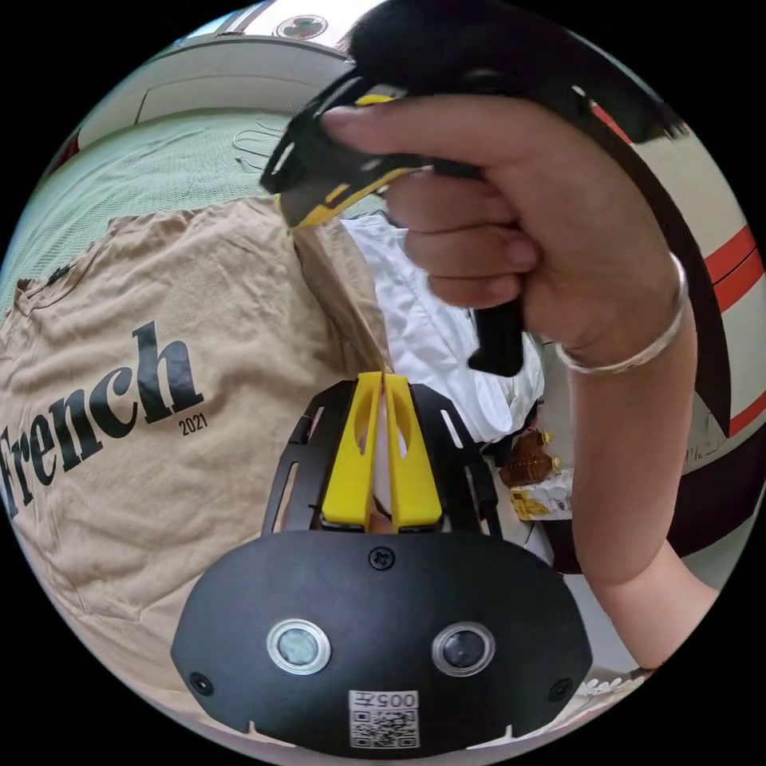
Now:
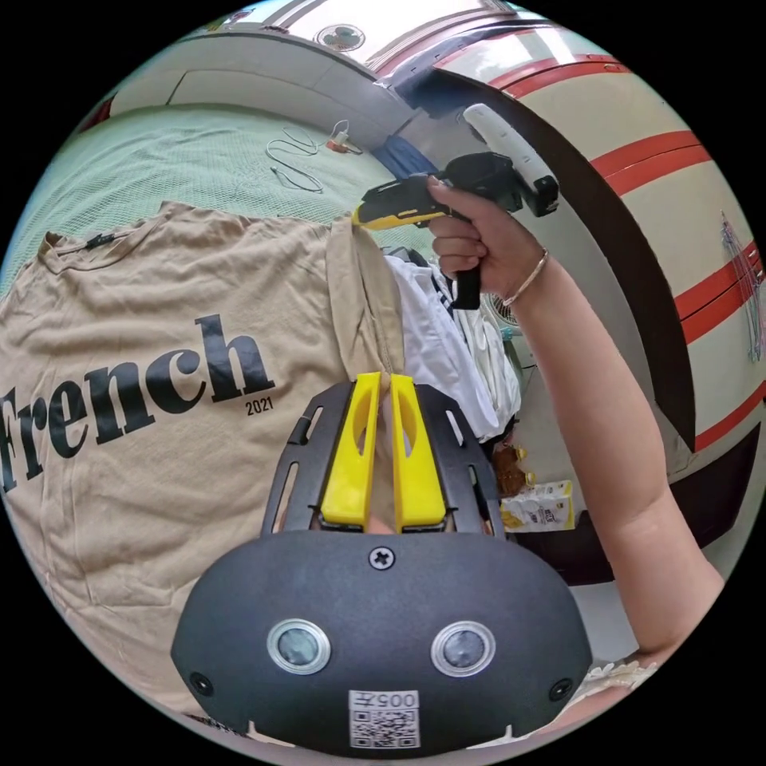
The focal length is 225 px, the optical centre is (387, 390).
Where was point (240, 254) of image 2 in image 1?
[176, 249]
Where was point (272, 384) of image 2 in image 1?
[201, 398]
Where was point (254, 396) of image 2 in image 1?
[186, 413]
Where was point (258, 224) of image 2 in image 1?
[202, 214]
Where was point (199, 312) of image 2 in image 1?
[135, 323]
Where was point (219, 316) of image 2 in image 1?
[154, 323]
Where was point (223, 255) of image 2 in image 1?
[160, 256]
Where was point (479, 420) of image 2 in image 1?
[487, 420]
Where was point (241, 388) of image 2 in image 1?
[170, 405]
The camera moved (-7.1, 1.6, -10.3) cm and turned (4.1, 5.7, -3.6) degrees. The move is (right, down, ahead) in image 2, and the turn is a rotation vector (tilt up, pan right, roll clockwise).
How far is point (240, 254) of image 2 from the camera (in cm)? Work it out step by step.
Match in image 1: (176, 249)
Lens distortion: too large to triangulate
Depth ≈ 29.2 cm
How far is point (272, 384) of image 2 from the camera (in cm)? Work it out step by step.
Match in image 1: (201, 398)
Lens distortion: too large to triangulate
Depth ≈ 27.8 cm
